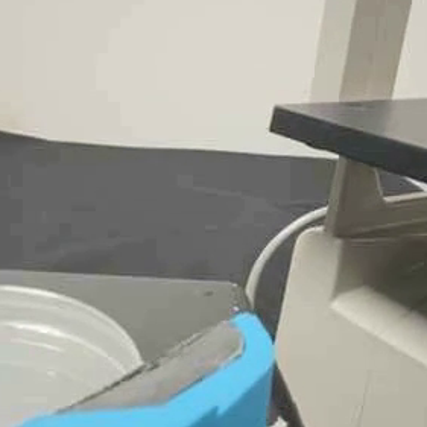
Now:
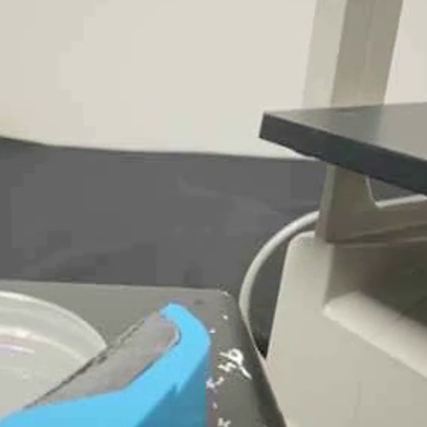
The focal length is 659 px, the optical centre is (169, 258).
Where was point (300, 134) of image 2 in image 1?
[311, 127]
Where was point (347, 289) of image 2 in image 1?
[355, 284]
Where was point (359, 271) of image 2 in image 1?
[367, 266]
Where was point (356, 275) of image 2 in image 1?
[364, 270]
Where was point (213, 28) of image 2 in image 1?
[218, 23]
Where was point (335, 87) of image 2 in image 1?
[344, 82]
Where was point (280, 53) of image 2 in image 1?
[285, 49]
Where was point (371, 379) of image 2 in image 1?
[379, 373]
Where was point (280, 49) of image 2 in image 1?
[285, 45]
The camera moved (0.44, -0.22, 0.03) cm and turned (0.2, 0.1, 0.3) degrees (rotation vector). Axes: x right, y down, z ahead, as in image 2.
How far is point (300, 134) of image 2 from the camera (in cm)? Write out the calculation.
In image 1: (311, 127)
Lens distortion: small
Without the rotation = (311, 127) rotated by (-0.2, -0.1, -0.3) degrees = (309, 129)
Parallax in x = 309 - 300 = 9 px, too small to triangulate
Depth ≈ 31.2 cm
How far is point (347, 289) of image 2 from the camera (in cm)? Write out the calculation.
In image 1: (355, 284)
Lens distortion: small
Without the rotation = (355, 284) rotated by (-0.2, -0.1, -0.3) degrees = (354, 285)
Parallax in x = 354 - 347 = 7 px, too small to triangulate
Depth ≈ 39.3 cm
